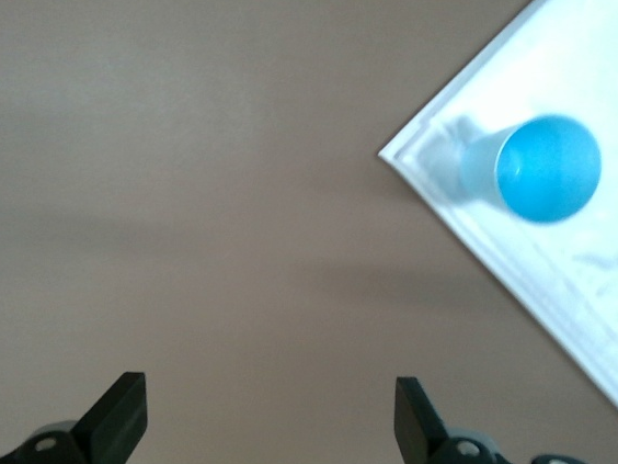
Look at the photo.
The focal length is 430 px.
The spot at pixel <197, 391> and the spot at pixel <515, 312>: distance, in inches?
Approximately 11.8 inches.
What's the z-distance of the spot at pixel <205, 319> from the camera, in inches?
Approximately 14.8 inches.
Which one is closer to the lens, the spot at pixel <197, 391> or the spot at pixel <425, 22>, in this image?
The spot at pixel <425, 22>.
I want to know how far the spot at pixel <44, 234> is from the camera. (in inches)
Approximately 13.9 inches.
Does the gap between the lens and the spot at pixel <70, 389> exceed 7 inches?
Yes.
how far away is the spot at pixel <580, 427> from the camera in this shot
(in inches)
Approximately 15.8 inches.
